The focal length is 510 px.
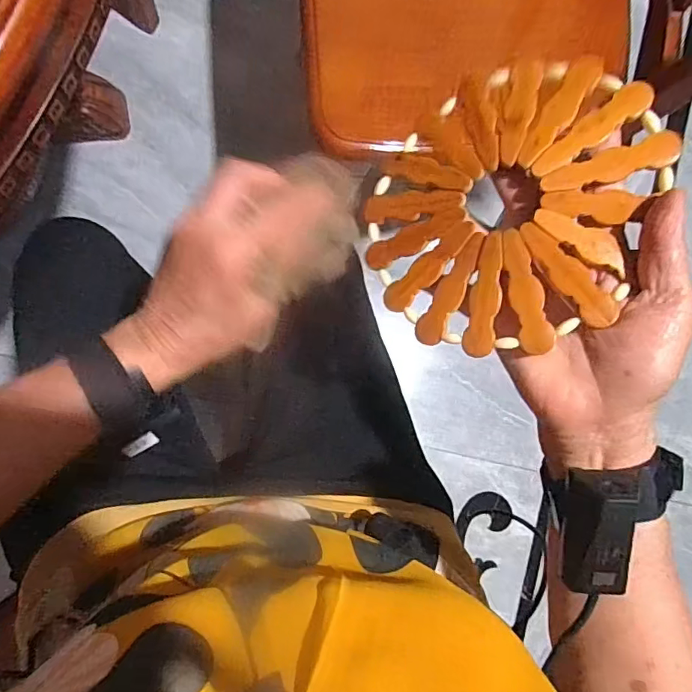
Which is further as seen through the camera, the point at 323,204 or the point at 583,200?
the point at 323,204

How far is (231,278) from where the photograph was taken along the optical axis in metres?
0.31

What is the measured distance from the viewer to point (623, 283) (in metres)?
0.28

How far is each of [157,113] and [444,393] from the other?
77.8 cm

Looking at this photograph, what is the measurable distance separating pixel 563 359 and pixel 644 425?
0.06 meters

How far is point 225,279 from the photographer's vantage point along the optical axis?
311mm

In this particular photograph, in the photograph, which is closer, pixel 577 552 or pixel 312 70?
pixel 577 552

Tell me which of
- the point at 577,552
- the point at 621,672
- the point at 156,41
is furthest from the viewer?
the point at 156,41

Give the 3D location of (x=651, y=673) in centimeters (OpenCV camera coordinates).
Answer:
(17.9, 19.3, 28.7)

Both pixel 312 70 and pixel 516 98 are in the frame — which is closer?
pixel 516 98

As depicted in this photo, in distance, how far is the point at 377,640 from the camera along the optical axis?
216 mm

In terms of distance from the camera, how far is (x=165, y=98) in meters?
0.99

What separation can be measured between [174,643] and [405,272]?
0.24 metres

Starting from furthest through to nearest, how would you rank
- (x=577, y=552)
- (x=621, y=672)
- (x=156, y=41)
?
(x=156, y=41)
(x=621, y=672)
(x=577, y=552)

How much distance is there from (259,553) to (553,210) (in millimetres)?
256

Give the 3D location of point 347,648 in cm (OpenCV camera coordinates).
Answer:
(0.0, 13.2, 20.9)

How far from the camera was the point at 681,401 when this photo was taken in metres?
1.09

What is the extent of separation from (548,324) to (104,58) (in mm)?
1017

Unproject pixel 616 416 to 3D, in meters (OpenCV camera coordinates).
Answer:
(0.145, 0.039, 0.275)

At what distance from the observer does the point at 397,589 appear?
25.1cm

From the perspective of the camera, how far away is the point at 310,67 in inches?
23.98

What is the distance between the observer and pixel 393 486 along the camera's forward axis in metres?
0.50

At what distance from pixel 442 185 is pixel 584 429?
6.37 inches
